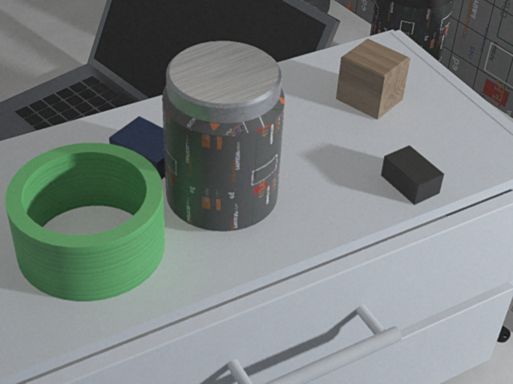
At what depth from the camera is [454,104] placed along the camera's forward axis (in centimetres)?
70.4

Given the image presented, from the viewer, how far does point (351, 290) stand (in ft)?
1.964

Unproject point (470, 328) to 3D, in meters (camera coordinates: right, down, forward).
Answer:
(0.178, 0.114, 0.730)

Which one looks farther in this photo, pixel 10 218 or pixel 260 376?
pixel 260 376

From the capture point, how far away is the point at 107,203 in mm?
598

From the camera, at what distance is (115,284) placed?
0.534 metres

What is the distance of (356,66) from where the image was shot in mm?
669

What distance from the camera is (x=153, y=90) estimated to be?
1.040m

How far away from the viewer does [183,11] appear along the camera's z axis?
3.283 feet

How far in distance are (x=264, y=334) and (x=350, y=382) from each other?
0.136 m

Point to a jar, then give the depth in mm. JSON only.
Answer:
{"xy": [223, 135], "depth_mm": 524}

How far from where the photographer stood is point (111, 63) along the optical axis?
1.083 m

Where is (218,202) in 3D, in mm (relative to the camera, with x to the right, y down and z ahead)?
(-24, 7, 561)

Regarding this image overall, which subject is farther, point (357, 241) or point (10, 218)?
point (357, 241)

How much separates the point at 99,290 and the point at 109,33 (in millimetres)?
611

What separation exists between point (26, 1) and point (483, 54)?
63.8cm

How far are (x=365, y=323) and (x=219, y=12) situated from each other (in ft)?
1.502

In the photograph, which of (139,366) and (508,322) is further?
(508,322)
